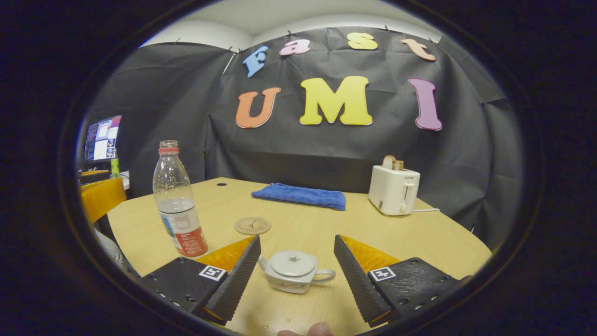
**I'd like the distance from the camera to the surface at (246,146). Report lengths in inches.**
It's 33.5 in away.

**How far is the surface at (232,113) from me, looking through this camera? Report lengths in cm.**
Approximately 89.3 cm.

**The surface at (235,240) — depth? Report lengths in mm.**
Somewhere near 270 mm.

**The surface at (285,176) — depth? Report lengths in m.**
0.778 m from the camera.

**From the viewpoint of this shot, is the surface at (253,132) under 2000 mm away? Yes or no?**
Yes

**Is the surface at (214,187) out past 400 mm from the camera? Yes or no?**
Yes

